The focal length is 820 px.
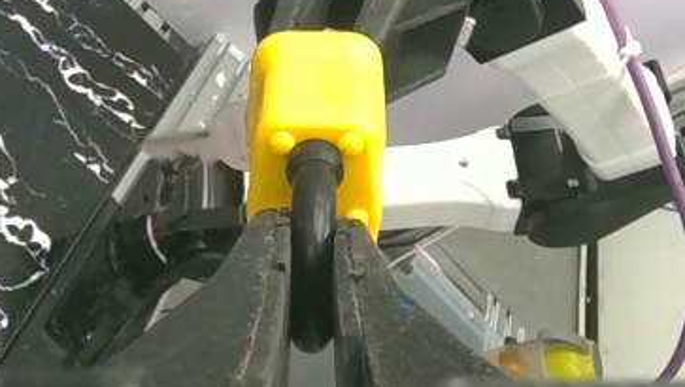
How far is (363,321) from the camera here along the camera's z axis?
0.304 ft

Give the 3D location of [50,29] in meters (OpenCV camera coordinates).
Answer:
(-0.257, -0.144, 0.699)

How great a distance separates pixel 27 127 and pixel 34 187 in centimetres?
5.1

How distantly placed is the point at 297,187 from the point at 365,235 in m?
0.021

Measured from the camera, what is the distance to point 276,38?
16.6 cm

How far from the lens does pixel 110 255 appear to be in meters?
0.653

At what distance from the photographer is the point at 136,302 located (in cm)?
65.3

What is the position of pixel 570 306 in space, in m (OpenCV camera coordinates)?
(0.843, 0.414, 3.080)

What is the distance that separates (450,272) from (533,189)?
1.624ft

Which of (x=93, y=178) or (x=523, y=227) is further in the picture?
(x=93, y=178)

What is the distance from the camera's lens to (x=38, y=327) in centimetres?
59.4

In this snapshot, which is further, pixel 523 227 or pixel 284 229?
pixel 523 227

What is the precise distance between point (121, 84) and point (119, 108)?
0.085 ft

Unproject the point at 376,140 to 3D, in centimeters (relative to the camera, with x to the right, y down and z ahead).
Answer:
(0.6, -1.0, 15.2)

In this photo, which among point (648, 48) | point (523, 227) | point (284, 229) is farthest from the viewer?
point (648, 48)

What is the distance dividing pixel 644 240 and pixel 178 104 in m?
2.829

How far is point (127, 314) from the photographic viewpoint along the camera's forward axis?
64.6 centimetres

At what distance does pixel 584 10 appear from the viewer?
0.380 metres

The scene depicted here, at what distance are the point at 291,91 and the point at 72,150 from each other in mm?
560

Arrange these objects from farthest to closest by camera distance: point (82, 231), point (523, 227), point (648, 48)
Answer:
point (648, 48) > point (82, 231) > point (523, 227)

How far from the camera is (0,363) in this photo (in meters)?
0.564

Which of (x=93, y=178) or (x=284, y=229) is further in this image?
(x=93, y=178)

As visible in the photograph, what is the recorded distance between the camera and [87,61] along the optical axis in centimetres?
71.9
